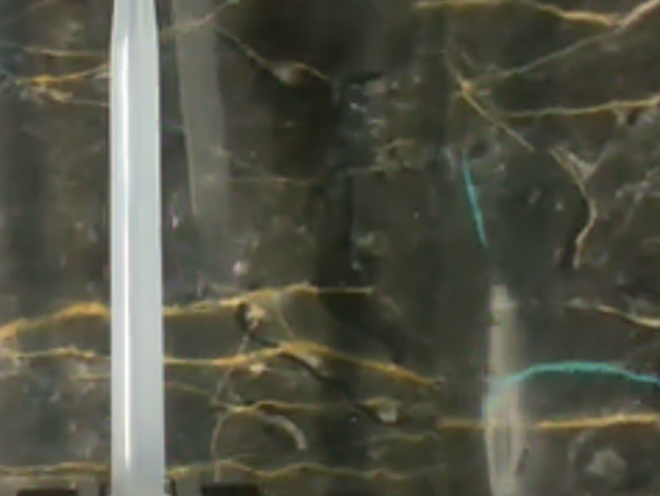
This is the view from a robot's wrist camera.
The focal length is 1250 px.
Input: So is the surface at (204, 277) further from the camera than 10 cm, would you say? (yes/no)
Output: Yes
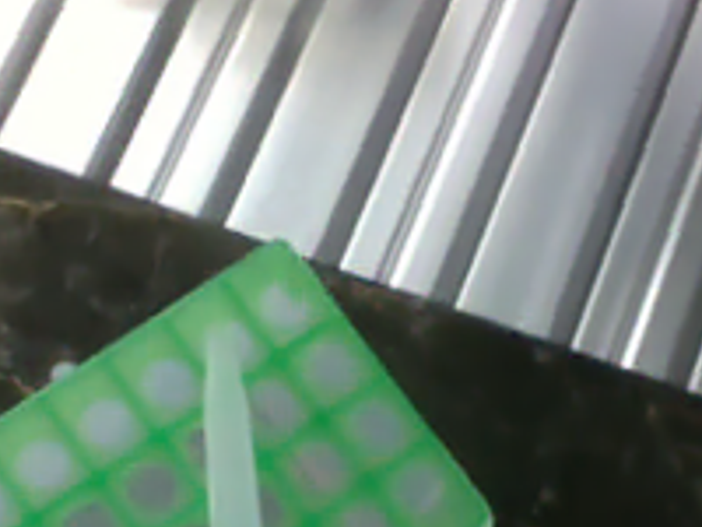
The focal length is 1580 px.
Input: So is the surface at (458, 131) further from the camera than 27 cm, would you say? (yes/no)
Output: Yes
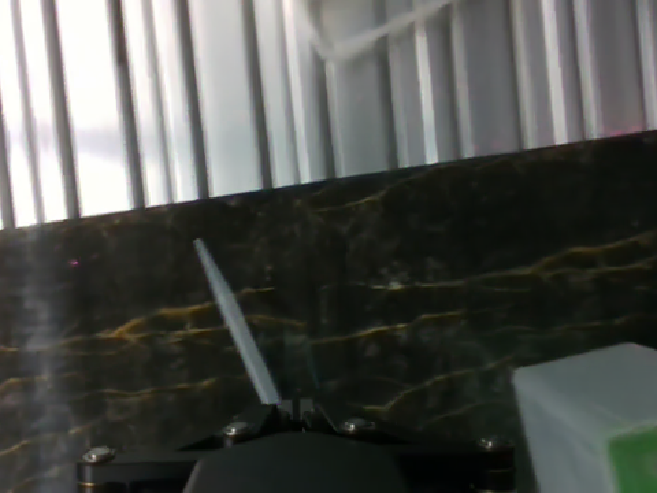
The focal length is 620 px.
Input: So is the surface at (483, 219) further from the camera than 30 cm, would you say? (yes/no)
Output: Yes
